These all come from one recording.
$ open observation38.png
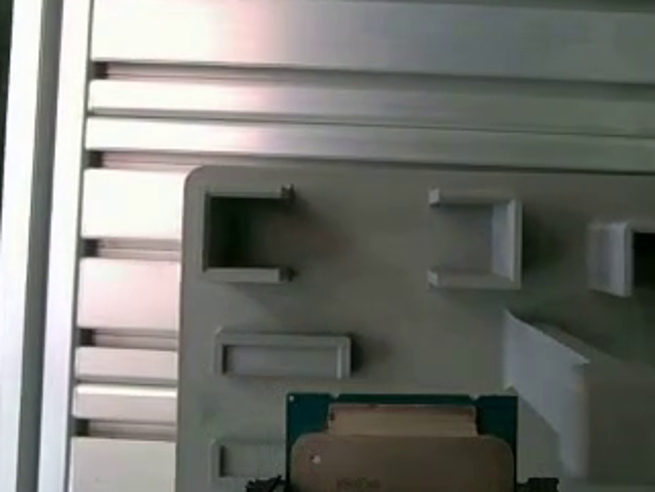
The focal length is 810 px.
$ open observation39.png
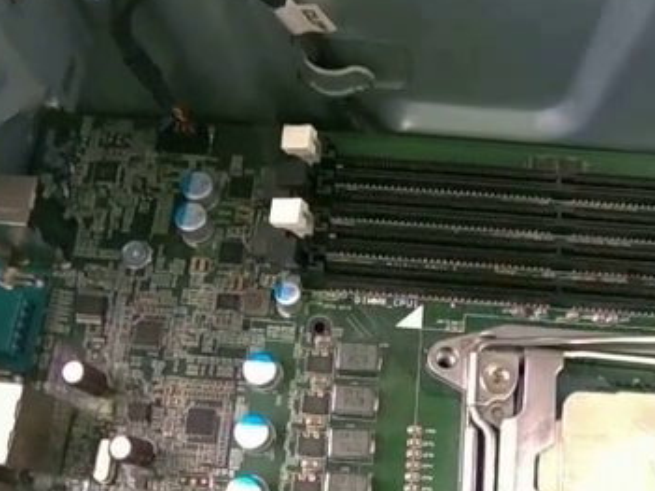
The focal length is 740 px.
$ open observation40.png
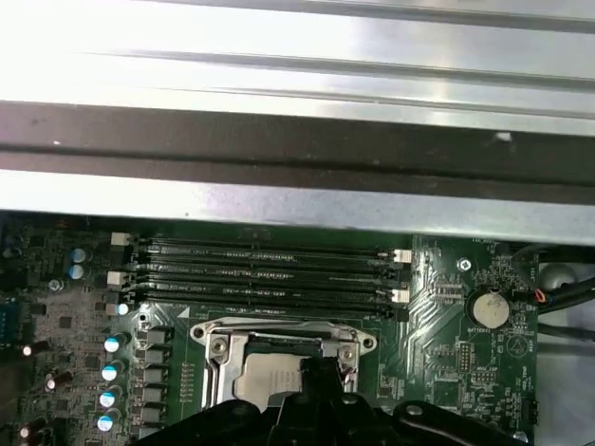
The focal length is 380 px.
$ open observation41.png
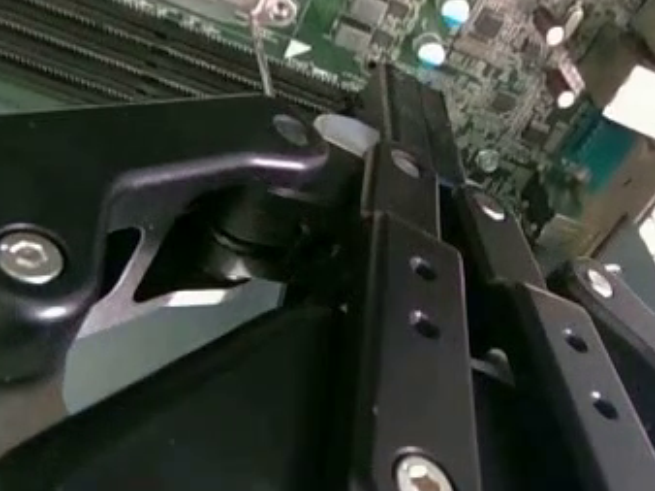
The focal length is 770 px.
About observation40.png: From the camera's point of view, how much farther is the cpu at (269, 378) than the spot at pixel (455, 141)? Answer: 13.7 cm.
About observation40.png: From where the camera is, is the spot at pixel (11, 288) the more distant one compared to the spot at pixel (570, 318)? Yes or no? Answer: No.
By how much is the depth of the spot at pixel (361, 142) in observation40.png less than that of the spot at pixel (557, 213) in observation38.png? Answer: 28.7 cm.
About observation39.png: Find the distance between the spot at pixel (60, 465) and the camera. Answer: 17.8 cm.
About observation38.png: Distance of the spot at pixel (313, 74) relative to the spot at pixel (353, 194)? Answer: 5.7 cm.
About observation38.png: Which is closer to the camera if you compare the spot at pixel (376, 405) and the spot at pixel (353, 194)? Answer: The spot at pixel (376, 405).
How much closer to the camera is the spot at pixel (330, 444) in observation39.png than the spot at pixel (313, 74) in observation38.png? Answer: 18.8 cm.
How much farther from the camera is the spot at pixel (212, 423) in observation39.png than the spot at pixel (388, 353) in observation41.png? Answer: 10.3 cm.
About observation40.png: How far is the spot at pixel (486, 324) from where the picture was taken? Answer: 20.5 cm.
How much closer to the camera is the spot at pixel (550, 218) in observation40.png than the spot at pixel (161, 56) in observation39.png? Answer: 12.2 cm.
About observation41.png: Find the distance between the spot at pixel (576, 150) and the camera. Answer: 24.7 cm.
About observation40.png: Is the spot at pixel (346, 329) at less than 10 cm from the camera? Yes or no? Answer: No.
